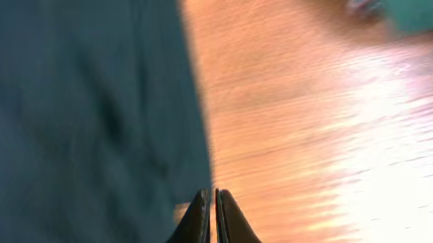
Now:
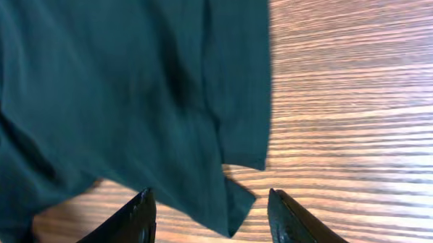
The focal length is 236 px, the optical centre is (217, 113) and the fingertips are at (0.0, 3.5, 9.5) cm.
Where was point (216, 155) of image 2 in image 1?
[165, 200]
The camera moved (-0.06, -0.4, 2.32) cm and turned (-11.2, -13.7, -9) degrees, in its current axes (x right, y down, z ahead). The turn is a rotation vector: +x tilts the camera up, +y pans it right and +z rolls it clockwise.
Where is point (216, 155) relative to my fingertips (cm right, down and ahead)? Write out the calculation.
Match in image 1: (165, 200)
Lens distortion: small, but there's too little parallax to triangulate reliably
Depth by eye ≈ 19.0 cm
Right of the camera = (x - centre x) * depth / focal length = (216 - 217) * 19.0 / 236 = -0.1 cm
Down from the camera = (y - centre y) * depth / focal length = (155 - 113) * 19.0 / 236 = 3.4 cm
From the fingertips = (right, down, depth) - fingertips = (-0.1, 3.4, 19.0) - (0.0, 3.5, 9.5) = (-0.1, -0.1, 9.5) cm
Between the fingers? no
